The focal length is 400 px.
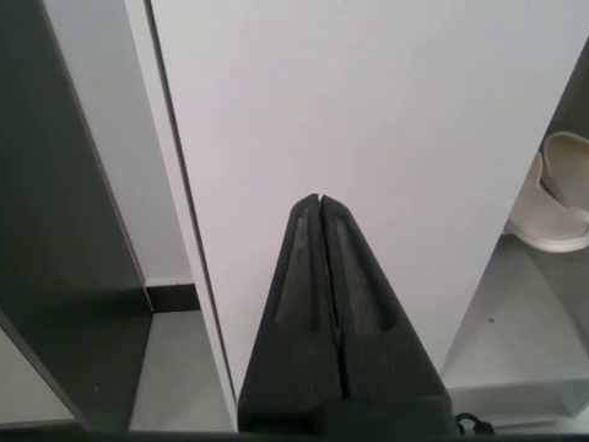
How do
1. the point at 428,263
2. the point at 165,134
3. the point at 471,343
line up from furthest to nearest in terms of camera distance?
the point at 471,343 → the point at 428,263 → the point at 165,134

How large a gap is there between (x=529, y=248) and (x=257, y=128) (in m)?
0.536

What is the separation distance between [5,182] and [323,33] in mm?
293

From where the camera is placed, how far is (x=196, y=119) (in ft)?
0.752

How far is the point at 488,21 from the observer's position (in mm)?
211

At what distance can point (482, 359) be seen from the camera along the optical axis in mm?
491

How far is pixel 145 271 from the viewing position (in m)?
0.643

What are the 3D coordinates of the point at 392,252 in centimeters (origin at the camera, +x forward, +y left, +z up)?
(31.1, -7.6, -2.4)

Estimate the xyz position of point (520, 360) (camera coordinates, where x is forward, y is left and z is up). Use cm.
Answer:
(48.7, -27.8, -17.1)

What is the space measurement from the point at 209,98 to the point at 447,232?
0.197 m

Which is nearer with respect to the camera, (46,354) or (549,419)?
(46,354)

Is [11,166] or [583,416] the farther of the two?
[583,416]

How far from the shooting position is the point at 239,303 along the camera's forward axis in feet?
1.098

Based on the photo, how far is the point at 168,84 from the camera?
21.5cm

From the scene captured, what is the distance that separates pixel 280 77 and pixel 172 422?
524 millimetres

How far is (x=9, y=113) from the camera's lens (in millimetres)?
337

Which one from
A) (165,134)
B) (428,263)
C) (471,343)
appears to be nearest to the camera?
(165,134)

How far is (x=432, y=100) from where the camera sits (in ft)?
0.771

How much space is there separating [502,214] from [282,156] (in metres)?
0.170

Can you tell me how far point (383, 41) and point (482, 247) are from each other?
18.6 centimetres

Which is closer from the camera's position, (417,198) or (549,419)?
(417,198)

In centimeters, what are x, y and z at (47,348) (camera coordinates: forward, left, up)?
(37.7, 23.9, -12.3)

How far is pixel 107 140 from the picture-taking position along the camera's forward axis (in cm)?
49.6
